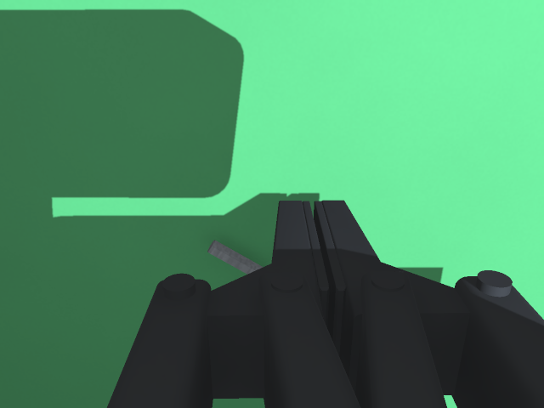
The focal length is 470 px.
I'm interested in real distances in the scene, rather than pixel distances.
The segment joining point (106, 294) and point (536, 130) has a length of 11.4cm.
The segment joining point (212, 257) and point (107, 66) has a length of 5.2cm.
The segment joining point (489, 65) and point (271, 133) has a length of 4.9cm.
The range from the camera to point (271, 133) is 10.8cm.
